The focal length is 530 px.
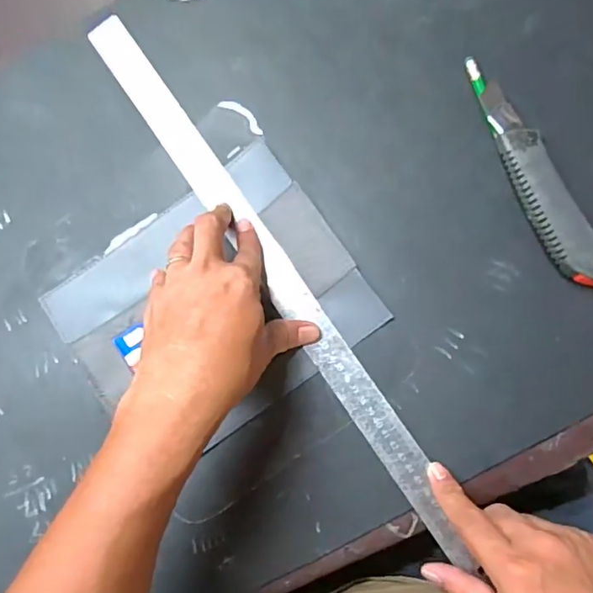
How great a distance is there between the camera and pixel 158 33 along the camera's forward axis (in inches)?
18.55

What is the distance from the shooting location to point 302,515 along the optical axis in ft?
1.234

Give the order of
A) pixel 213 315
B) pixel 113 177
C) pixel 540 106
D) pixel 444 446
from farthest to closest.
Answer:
pixel 113 177
pixel 540 106
pixel 444 446
pixel 213 315

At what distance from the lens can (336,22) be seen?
45.2 centimetres

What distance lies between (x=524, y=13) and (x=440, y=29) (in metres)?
0.062

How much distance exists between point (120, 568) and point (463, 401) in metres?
0.249

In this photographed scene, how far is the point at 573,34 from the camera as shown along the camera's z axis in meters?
0.419

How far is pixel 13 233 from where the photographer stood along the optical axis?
17.97 inches

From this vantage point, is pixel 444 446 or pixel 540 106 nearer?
pixel 444 446

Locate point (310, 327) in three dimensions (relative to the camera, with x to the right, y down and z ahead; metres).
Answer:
(0.011, 0.024, 0.394)

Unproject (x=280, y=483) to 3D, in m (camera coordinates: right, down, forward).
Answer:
(-0.012, 0.140, 0.385)

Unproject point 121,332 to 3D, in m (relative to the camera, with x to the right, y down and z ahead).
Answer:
(-0.137, 0.030, 0.421)

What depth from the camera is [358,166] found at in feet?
1.386

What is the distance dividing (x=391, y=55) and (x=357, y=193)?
0.115 metres

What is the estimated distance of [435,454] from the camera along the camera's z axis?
369 millimetres

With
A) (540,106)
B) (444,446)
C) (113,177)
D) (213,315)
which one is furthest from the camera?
(113,177)

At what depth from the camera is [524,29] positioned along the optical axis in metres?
0.424

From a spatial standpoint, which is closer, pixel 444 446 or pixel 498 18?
pixel 444 446

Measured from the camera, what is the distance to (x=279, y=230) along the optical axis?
419 mm

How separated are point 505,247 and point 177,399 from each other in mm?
256

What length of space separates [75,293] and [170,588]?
0.788 feet

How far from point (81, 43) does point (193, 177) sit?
159mm

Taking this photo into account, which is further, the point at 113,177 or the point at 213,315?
the point at 113,177
